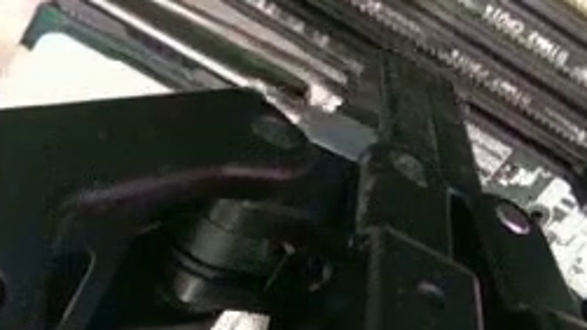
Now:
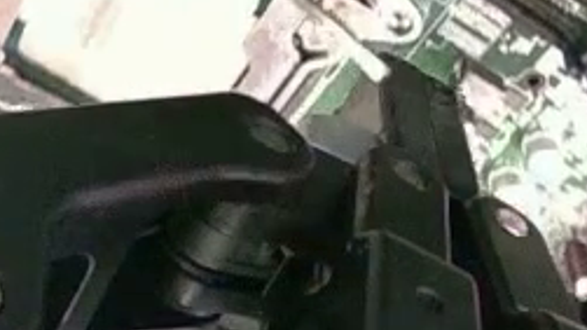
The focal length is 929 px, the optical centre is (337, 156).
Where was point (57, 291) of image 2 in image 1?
on the gripper
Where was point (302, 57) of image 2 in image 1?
hidden
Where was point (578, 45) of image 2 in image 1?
out of view
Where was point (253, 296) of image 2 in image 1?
on the gripper
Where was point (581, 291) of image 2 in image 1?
out of view
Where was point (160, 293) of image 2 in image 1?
on the gripper
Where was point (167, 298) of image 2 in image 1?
on the gripper
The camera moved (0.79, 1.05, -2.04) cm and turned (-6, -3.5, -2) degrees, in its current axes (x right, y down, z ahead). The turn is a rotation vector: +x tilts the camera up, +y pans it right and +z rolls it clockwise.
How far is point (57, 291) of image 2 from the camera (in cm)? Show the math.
Same point in image 1: it moves with the camera, so can't triangulate
Depth ≈ 9.3 cm
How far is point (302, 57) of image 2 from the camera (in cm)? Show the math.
Same point in image 1: hidden, so can't triangulate
Depth ≈ 19.9 cm
